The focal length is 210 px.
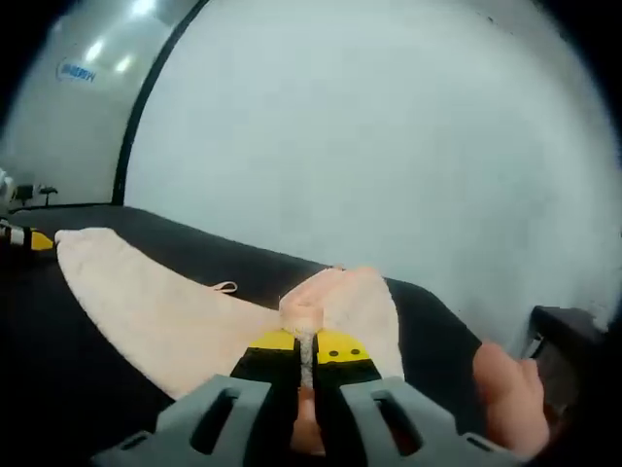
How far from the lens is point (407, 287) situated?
0.460 meters

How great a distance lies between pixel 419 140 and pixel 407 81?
20.3 centimetres

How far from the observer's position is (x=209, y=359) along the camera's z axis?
5.18 inches

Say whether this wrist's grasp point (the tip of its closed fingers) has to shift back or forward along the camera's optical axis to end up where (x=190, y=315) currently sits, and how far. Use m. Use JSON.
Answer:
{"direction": "forward", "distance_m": 0.052}

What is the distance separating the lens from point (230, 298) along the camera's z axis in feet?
0.794

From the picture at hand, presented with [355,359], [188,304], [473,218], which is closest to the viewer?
[355,359]

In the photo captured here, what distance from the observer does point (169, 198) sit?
0.593m

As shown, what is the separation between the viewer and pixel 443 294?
484 mm

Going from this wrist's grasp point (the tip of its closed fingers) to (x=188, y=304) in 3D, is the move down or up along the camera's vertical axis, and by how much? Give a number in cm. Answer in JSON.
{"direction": "down", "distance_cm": 2.8}

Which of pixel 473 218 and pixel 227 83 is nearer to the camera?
pixel 473 218

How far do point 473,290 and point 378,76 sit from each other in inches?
27.70

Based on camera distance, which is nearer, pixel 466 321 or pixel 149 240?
pixel 149 240

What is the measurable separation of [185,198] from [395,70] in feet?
2.569

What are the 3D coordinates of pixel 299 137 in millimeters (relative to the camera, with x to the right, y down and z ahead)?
(-28, -254, 505)

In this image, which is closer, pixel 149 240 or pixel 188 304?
pixel 188 304

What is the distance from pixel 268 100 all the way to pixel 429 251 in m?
0.620

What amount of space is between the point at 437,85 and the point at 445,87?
3.0 centimetres

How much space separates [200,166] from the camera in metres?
0.558

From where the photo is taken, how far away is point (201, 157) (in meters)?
0.553

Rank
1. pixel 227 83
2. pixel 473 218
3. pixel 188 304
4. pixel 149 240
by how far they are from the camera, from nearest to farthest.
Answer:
pixel 188 304 → pixel 149 240 → pixel 473 218 → pixel 227 83

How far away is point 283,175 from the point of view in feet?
1.719

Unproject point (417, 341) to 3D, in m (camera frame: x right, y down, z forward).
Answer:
(0.144, 0.147, 0.220)

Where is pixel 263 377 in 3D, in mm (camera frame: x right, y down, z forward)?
(-18, 56, 63)

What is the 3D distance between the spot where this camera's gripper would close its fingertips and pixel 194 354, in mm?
118

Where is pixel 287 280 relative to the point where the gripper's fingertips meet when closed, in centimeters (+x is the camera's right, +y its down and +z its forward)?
(-5.3, 3.1, 23.5)

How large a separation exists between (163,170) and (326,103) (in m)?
0.601

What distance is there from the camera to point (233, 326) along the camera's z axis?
189 millimetres
